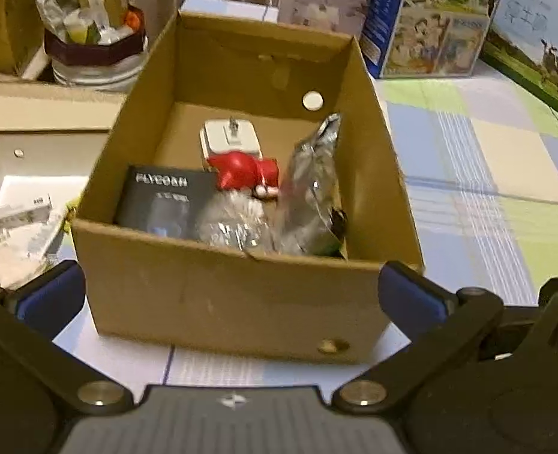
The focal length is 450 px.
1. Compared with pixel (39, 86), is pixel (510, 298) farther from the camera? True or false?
False
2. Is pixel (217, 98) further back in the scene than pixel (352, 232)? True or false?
True
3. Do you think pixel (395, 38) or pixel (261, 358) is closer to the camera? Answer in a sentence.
I'd say pixel (261, 358).
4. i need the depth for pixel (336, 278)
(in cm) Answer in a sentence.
Its depth is about 26.3 centimeters.
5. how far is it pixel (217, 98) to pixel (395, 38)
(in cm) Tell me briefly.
Roughly 29.9 centimeters in a straight line.
